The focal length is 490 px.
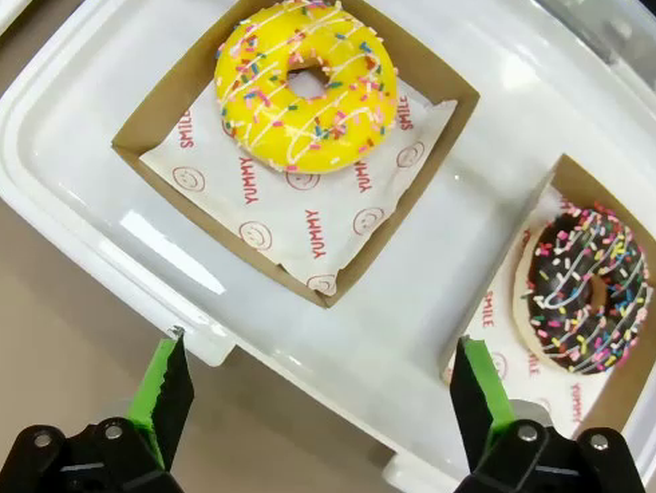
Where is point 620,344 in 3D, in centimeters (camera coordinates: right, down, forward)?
(16.7, 5.7, 23.9)

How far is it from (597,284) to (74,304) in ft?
0.983

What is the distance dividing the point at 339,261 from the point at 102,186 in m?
0.127

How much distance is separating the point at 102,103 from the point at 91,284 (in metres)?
0.096

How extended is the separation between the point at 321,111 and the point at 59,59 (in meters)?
0.145

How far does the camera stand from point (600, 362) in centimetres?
23.7

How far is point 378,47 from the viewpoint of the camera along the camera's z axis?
0.778ft

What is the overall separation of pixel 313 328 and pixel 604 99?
0.254m

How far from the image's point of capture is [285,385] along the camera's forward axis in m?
0.244

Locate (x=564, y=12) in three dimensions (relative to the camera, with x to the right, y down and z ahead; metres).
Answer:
(0.169, -0.162, 0.286)

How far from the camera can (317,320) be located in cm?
24.1

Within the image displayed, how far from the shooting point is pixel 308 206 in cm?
25.0

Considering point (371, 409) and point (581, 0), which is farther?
point (581, 0)

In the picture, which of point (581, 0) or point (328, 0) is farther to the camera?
point (581, 0)

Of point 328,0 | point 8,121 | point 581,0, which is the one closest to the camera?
point 8,121

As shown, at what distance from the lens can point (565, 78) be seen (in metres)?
0.290

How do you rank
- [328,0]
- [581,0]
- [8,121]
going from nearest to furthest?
[8,121], [328,0], [581,0]

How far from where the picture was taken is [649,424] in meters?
0.270

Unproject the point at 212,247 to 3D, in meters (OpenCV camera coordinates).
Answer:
(-0.057, 0.000, 0.235)

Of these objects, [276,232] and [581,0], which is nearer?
[276,232]

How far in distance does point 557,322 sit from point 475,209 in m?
0.079

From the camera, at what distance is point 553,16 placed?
0.289 meters

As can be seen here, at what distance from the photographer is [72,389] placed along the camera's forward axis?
22.5 centimetres
